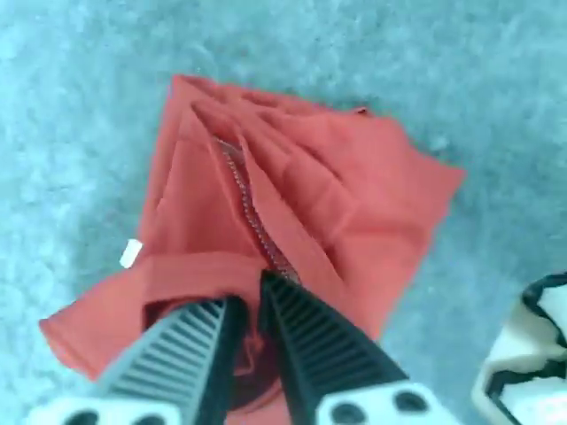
How far away does pixel (74, 148) sit from the point where this was shot, in inches? Just the number. 7.5
How far apart are pixel (545, 260) and pixel (74, 148) in real space, point to point, in inches? Just the number. 9.1
I want the one farther from the camera, pixel (82, 37) or pixel (370, 393). pixel (82, 37)
Can you tell how far pixel (75, 142) is from the camera, in inches? Just the number. 7.5
Which of pixel (405, 23) or pixel (545, 260) is the shorter distance from the camera? pixel (405, 23)
Pixel (126, 114) is how far from the camera, in inches? Just the number. 7.2
